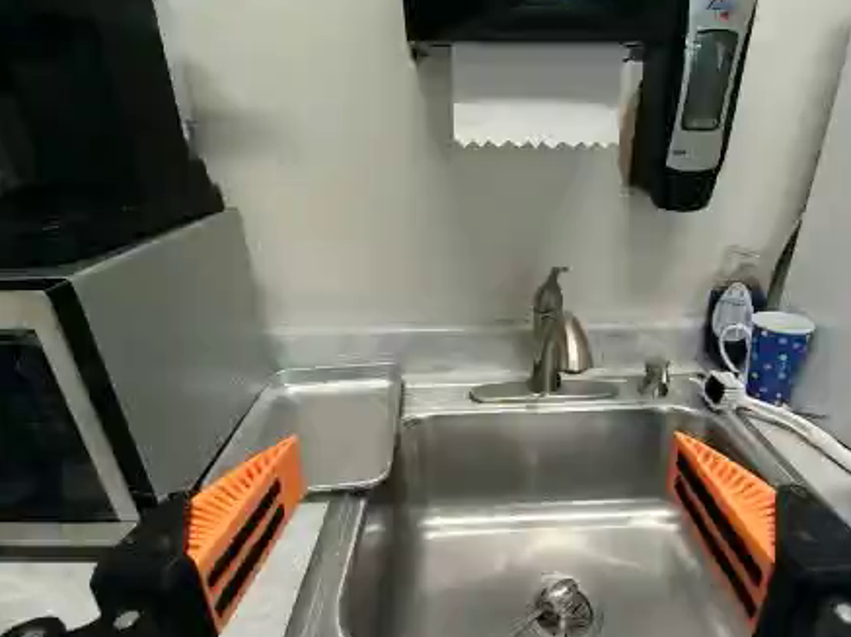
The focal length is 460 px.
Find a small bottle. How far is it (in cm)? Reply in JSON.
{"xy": [735, 295], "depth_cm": 78.8}
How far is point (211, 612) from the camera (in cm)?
12.1
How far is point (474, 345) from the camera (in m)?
0.865
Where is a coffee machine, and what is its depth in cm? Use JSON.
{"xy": [26, 47], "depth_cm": 42.3}
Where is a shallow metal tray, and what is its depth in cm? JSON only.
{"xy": [337, 427], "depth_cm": 72.0}
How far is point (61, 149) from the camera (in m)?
0.474
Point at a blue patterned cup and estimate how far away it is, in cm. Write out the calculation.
Position in the image: (779, 357)
Endpoints: (770, 401), (785, 313)
Span in pixels = √((785 − 770)² + (401 − 313)²) = 89 px
Real span ≈ 14.6 cm
Distance from the camera = focal length × real span ÷ span in pixels = 460 × 14.6 ÷ 89 = 75.5 cm
